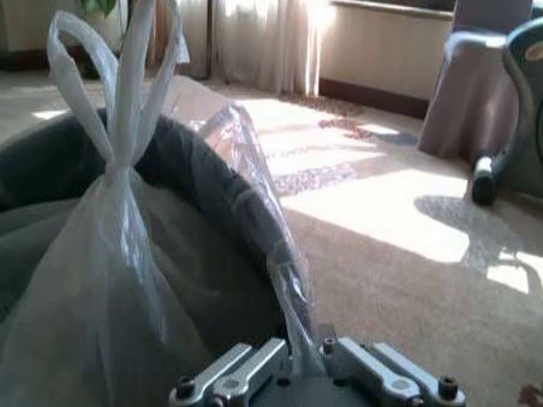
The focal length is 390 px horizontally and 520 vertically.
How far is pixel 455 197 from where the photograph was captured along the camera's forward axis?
150.1cm

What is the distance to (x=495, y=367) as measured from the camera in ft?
2.648

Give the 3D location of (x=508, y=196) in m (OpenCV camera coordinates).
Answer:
(0.956, -0.021, 1.538)

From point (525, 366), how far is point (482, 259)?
14.54 inches

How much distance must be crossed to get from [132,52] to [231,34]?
2.774m

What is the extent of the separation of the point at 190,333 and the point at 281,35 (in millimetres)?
2562

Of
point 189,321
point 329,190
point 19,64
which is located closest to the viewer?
point 189,321

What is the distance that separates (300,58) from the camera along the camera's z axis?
2.612 meters

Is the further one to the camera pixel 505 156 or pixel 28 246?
pixel 505 156

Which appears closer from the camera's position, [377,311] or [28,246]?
[28,246]

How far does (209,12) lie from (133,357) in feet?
9.251

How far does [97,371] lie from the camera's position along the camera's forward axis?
0.496ft

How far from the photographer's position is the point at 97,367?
151 millimetres

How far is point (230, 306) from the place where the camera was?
0.183 meters

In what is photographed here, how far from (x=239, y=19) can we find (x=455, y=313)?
2.302 metres

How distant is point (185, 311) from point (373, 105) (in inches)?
100.30

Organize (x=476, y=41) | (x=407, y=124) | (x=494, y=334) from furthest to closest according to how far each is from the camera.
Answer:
(x=407, y=124) > (x=476, y=41) > (x=494, y=334)

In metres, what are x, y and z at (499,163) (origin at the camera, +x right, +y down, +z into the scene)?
(0.925, -0.120, 1.554)

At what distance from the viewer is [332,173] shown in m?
1.603

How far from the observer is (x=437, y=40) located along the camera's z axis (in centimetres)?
230.7

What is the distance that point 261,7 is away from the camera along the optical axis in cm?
267.0

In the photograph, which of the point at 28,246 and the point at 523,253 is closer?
the point at 28,246

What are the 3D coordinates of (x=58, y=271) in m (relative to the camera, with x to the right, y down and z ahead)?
(-0.088, 0.021, 0.163)
